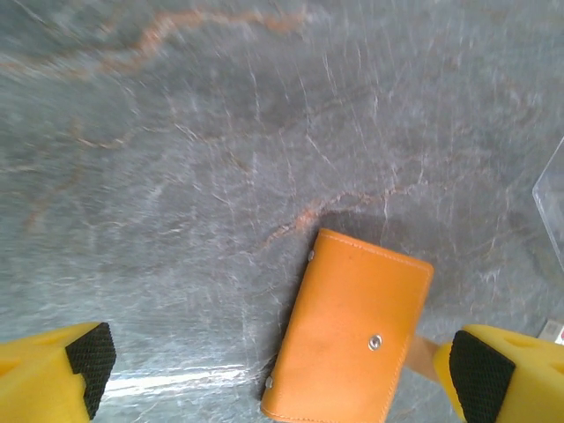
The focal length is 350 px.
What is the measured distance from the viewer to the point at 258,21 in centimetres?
16.3

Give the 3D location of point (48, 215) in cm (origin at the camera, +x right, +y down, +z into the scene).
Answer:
(-8.8, 0.1, 13.2)

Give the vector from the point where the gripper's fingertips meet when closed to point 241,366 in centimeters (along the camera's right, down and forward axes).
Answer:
(-2.0, 4.8, 9.2)

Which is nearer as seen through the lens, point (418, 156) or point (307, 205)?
point (307, 205)

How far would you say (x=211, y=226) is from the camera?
166 millimetres

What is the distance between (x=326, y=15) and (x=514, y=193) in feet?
0.77

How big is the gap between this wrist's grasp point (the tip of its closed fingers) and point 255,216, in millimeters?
90

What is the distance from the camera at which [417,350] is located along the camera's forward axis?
215 millimetres

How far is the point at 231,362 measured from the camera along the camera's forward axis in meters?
0.18

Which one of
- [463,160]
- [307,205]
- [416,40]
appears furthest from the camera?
[463,160]

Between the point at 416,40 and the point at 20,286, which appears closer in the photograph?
the point at 20,286

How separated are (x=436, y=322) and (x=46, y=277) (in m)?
0.26

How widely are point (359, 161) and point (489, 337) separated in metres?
0.14

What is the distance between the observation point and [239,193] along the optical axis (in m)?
0.17

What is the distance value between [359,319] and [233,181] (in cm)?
10.4

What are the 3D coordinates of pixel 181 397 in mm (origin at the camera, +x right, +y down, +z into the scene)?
(-47, 92, 170)

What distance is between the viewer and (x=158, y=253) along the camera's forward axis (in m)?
0.15

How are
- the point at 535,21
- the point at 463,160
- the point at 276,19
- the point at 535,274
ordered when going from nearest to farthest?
the point at 276,19 < the point at 463,160 < the point at 535,21 < the point at 535,274

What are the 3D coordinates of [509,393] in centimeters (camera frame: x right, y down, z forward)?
(4.9, 3.8, 7.2)

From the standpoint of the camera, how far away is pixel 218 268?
170 millimetres

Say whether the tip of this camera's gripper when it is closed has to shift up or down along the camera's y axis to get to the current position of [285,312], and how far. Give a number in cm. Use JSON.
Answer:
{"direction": "down", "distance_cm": 2.1}

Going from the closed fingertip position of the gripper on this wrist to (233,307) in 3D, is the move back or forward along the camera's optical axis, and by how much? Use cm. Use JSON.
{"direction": "forward", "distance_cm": 8.4}

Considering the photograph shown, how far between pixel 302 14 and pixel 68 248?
15.4 cm

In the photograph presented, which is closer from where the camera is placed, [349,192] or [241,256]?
[241,256]

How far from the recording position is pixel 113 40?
135mm

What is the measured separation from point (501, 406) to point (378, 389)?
0.475 ft

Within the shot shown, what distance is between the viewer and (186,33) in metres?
0.15
